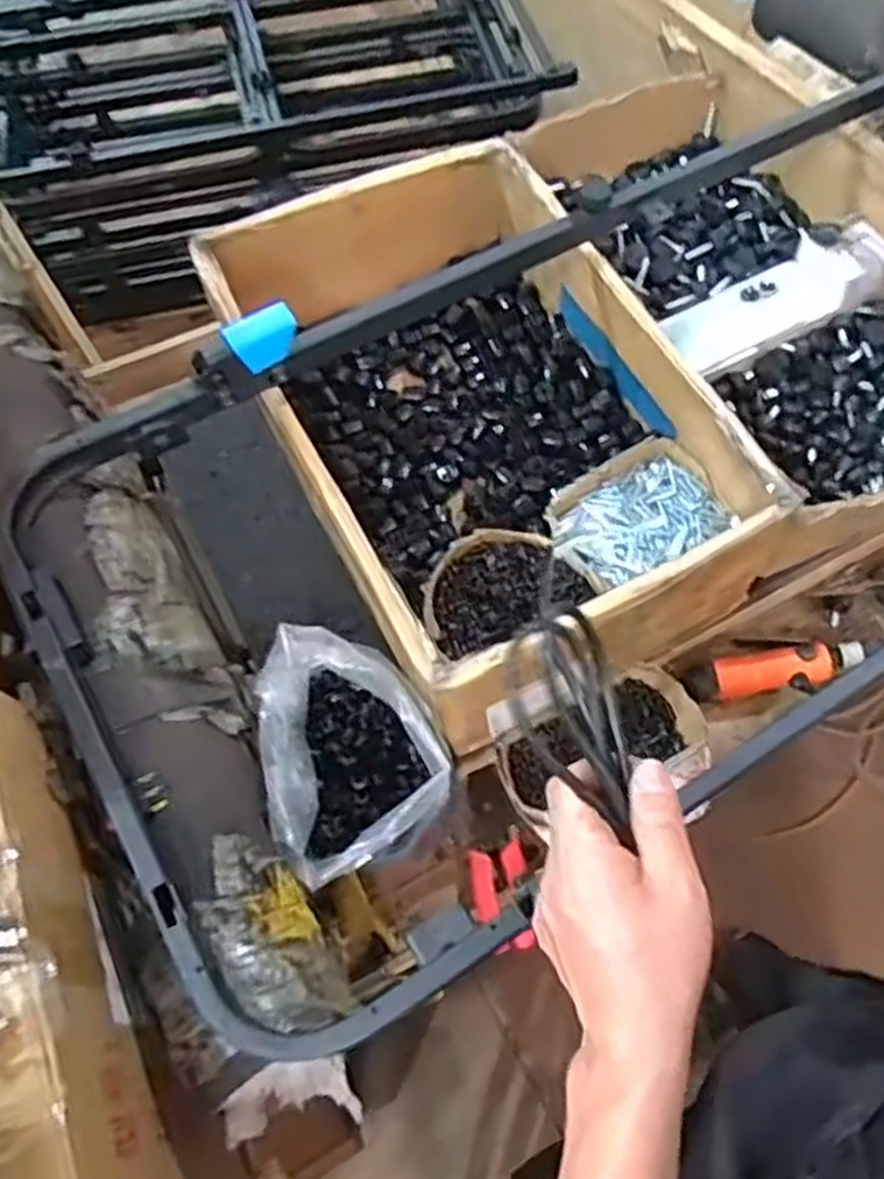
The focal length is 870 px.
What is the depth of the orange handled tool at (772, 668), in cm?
85.8
